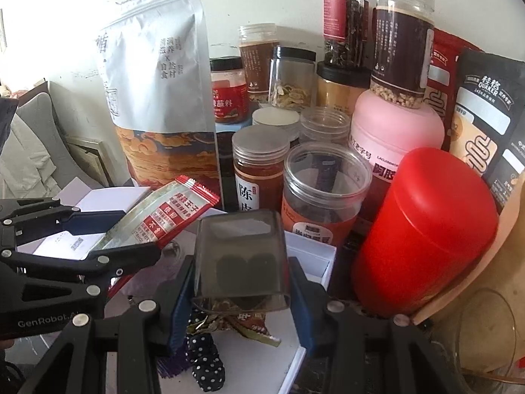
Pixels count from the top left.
Q1. Would a small pan to the left move the packet seen at (165, 215) closer to the edge of the picture?
A1. no

Q2. Would 'it's to the left of the wrapper' be a correct hint for locating the packet seen at (165, 215) in this photo?
A2. yes

